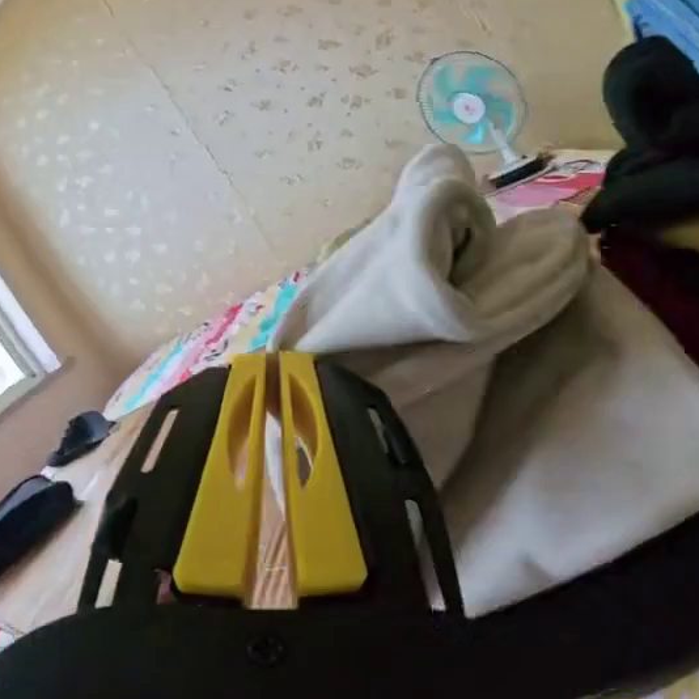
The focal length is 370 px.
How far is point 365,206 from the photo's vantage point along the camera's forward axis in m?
1.49

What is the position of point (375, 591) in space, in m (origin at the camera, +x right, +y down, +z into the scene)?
(0.007, 0.043, 0.058)

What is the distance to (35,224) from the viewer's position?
5.003 ft

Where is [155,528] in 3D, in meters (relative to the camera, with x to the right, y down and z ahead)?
(-0.036, 0.035, 0.058)

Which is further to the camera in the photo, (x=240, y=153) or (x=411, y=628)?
(x=240, y=153)

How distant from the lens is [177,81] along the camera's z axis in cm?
126.0

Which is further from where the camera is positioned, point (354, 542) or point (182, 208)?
point (182, 208)

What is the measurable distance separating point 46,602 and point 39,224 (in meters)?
2.10

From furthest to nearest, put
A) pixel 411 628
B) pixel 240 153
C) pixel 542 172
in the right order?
pixel 240 153 > pixel 542 172 > pixel 411 628

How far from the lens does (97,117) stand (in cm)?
130.7

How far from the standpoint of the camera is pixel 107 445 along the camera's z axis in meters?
0.87

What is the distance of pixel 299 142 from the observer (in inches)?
54.43

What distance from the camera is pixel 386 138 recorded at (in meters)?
1.37

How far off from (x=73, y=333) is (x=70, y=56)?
1572 mm

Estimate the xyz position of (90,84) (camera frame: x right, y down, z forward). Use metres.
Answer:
(-1.181, -1.357, 1.230)

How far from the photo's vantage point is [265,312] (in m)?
1.29

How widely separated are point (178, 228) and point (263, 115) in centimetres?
65.3

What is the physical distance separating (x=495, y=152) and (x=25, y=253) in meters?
2.46

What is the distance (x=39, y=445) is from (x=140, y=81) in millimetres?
1842

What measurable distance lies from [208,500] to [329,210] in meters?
1.56

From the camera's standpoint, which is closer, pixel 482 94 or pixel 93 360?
pixel 482 94

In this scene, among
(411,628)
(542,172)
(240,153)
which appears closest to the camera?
(411,628)

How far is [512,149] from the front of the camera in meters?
1.19
